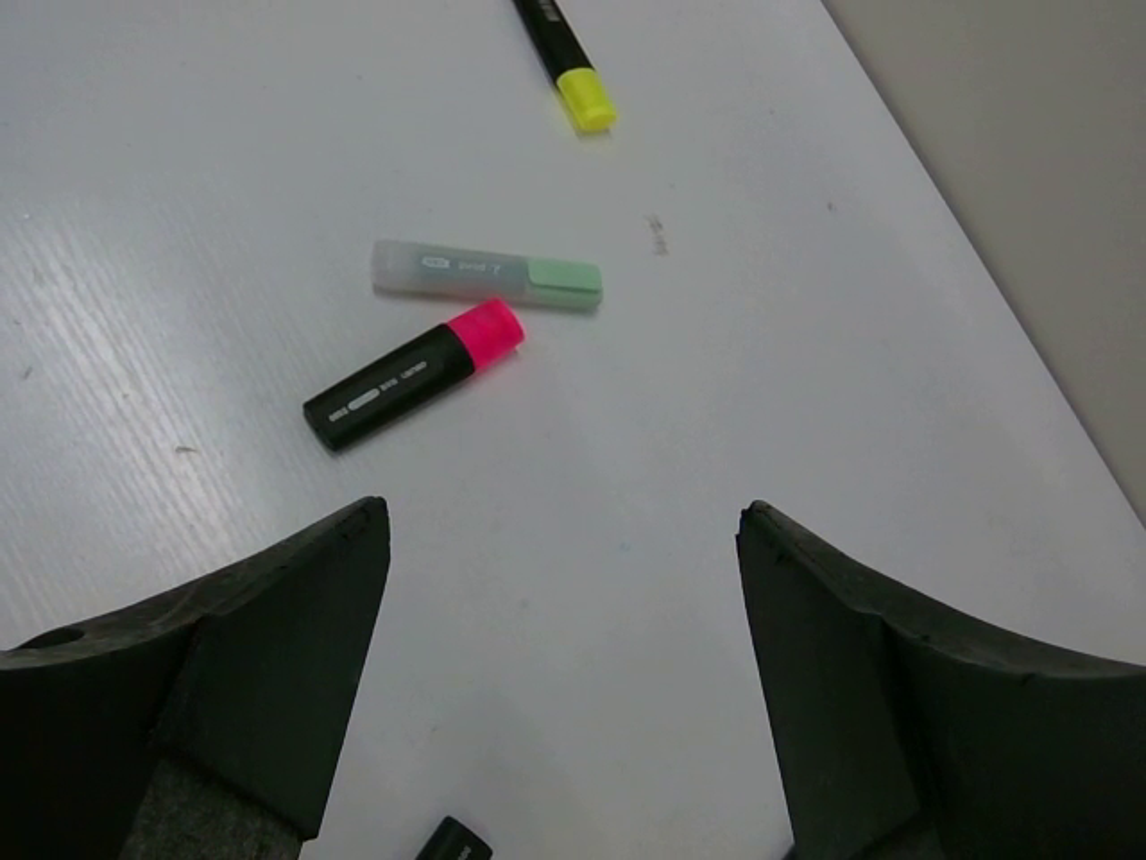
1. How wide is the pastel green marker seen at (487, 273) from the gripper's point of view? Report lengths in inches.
0.9
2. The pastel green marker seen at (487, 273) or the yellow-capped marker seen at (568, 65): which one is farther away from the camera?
yellow-capped marker
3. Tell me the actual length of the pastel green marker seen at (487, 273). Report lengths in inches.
4.6
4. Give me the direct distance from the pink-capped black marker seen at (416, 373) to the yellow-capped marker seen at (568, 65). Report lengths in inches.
8.7
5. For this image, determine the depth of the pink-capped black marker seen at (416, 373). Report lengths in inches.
12.0
